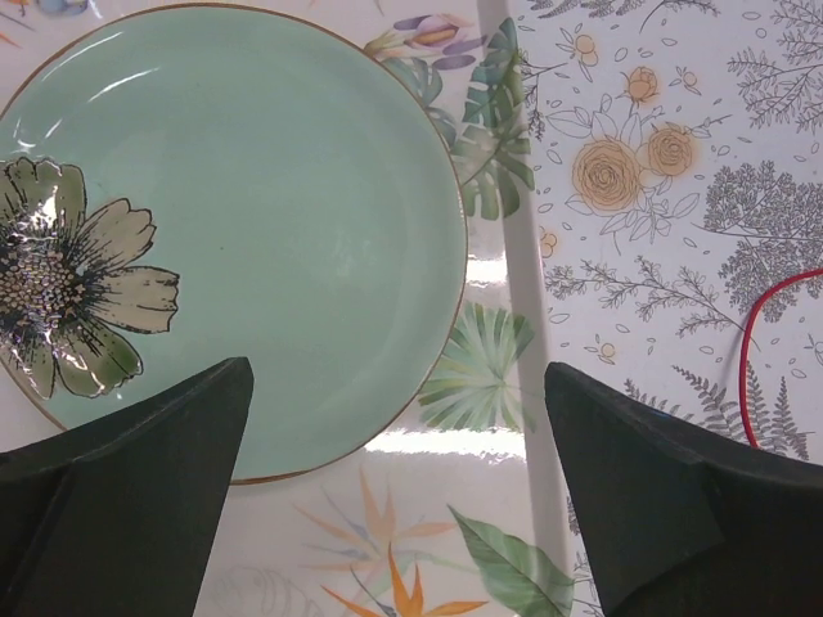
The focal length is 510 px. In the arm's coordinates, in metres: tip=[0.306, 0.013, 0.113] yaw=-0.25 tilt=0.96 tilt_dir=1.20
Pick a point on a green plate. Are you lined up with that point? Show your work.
Green plate: pixel (257, 219)
Where the gripper would land if it went straight down: (370, 366)
Offset right in the image ≈ -0.050 m
Offset up in the image ≈ 0.065 m
Image right, in the arm's axes = (cos(yaw), sin(yaw)) = (cos(-0.25), sin(-0.25)) = (0.969, -0.247)
Image up, in the arm's axes = (-sin(yaw), cos(yaw)) = (0.247, 0.969)
Move = offset right * image right + offset up * image up = -0.050 * (0.969, -0.247) + 0.065 * (0.247, 0.969) = (-0.032, 0.075) m
New position = tip + move = (0.306, 0.013) + (-0.032, 0.075) = (0.274, 0.088) m
Distance to move = sqrt((-0.032)^2 + 0.075^2) = 0.082 m
Lined up (within 0.02 m)? 0.082 >= 0.02, so no
